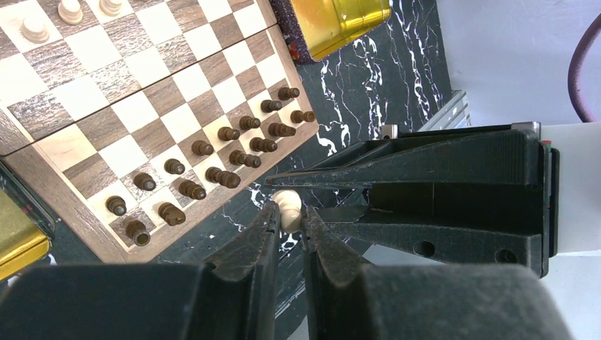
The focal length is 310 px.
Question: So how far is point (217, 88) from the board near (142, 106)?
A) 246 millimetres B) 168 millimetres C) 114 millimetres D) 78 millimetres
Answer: D)

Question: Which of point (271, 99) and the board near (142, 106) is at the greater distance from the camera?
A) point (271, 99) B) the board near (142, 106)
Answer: A)

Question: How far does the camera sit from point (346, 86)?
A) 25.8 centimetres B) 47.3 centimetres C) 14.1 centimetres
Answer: B)

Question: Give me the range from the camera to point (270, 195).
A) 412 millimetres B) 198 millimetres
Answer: A)

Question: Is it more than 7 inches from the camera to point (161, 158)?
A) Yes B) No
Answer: A)

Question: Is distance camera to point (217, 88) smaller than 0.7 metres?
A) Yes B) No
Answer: A)

